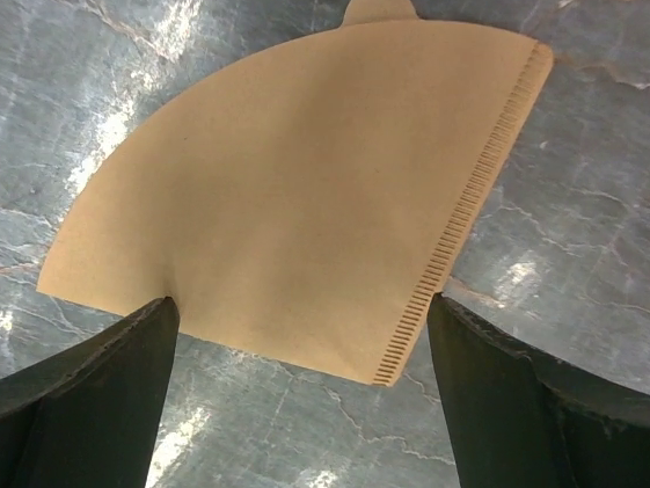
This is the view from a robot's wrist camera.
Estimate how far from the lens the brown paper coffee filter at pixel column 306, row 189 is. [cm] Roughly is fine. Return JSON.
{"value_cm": 14}
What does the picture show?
A brown paper coffee filter lies on a shiny grey marbled surface, with two dark gripper fingers at the bottom of the view.
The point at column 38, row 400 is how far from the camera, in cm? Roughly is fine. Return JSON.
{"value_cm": 7}
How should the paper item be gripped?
Pinch it gently by an edge so the thin paper doesn't crease or tear.
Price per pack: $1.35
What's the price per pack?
The price per pack is $1.35.
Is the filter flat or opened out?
It is lying flat.
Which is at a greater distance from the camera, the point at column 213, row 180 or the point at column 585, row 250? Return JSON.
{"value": "point at column 585, row 250"}
